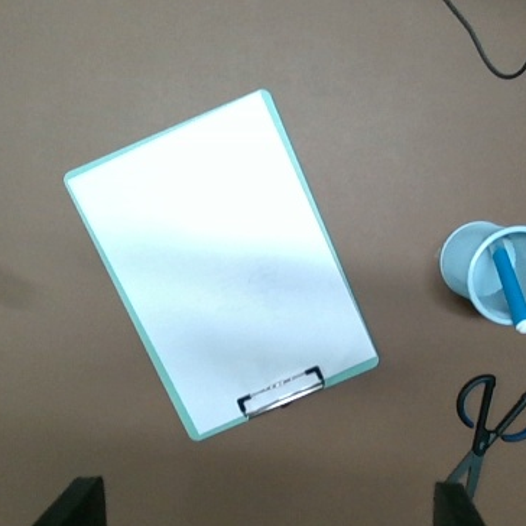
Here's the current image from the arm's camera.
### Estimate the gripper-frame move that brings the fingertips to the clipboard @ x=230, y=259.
Left: 6.8 cm, then up: 4.5 cm, then forward: 42.1 cm.

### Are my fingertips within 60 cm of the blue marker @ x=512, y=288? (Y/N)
Y.

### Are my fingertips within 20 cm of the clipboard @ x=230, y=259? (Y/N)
N.

